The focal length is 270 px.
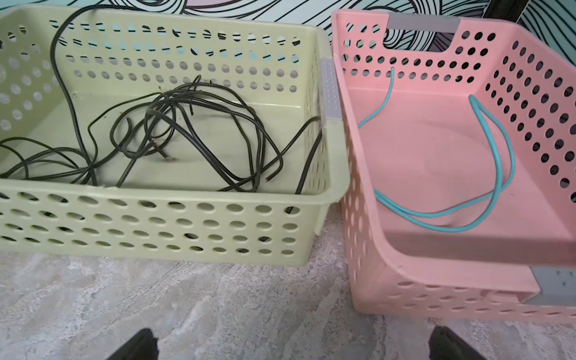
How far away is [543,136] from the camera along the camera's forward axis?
255 millimetres

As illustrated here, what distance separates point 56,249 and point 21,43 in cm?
19.9

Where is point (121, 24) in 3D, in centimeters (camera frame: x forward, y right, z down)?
(27.3, -16.3, -14.2)

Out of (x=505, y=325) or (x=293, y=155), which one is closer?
(x=505, y=325)

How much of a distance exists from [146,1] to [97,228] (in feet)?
1.126

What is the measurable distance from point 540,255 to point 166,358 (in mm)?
274

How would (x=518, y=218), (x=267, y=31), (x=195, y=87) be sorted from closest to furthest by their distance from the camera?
1. (x=518, y=218)
2. (x=267, y=31)
3. (x=195, y=87)

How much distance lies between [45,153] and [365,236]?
11.00 inches

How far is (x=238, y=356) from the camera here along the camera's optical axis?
0.519 ft

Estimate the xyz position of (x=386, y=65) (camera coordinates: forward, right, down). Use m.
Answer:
(0.336, 0.121, -0.131)

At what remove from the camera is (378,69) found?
13.33 inches

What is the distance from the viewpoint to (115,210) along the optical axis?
145 millimetres

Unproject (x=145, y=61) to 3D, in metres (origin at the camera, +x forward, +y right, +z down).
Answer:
(0.296, -0.151, -0.118)

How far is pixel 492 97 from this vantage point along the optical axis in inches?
12.76

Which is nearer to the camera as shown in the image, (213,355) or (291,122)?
(213,355)

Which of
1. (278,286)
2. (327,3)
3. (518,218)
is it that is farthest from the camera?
(327,3)

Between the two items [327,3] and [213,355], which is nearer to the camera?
[213,355]

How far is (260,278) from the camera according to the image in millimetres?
190

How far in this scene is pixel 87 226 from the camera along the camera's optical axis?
16.0 cm

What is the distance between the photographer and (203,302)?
17.8 centimetres

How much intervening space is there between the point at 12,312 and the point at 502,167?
15.85 inches

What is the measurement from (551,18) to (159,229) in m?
0.462

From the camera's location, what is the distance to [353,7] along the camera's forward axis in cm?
38.7
